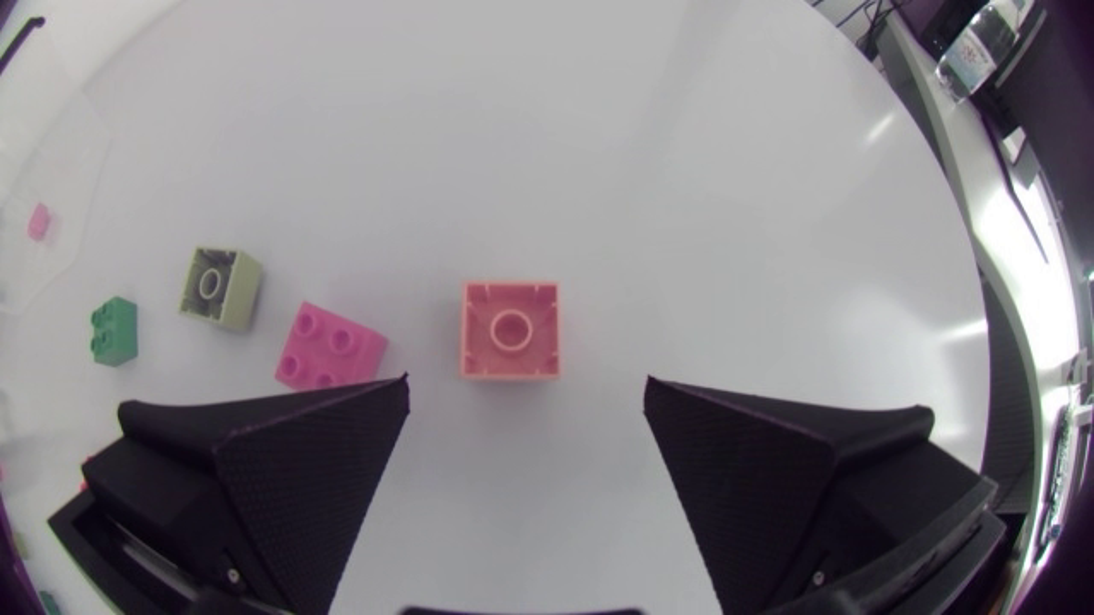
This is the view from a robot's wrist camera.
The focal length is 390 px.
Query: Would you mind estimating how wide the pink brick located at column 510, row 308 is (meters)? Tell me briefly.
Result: Probably around 0.031 m.
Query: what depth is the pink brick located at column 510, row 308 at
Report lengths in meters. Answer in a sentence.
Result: The camera is 0.127 m from the pink brick located at column 510, row 308.
